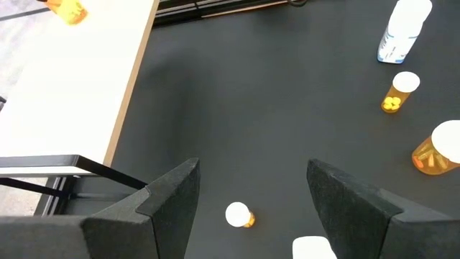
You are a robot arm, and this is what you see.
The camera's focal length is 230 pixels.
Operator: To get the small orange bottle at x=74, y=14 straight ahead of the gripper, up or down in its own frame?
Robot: In the end effector's frame, the vertical direction toward the small orange bottle at x=74, y=14 is up.
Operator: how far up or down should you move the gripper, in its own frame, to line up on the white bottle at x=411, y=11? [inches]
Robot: The TCP, moving up or down in gripper coordinates to center on the white bottle at x=411, y=11, needs to go 3.9 inches up.
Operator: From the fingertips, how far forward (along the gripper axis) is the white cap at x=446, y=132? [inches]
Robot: Roughly 5.2 inches.
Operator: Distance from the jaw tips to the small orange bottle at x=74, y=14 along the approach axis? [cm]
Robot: 29.5 centimeters from the fingertips.
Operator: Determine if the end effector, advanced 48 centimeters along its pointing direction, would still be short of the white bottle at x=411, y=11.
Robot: no
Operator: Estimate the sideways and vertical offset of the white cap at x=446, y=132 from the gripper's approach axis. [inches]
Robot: In the gripper's own frame, pointing the fingers straight at the white cap at x=446, y=132 calls for a shift of 8.5 inches to the right and 1.1 inches down.
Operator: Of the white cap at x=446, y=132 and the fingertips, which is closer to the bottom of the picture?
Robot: The fingertips are closer to the bottom edge than the white cap at x=446, y=132.
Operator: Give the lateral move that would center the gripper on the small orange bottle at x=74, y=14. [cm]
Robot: Just about 25.2 centimeters to the left.
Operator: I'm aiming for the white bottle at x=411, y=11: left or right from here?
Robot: That's right.
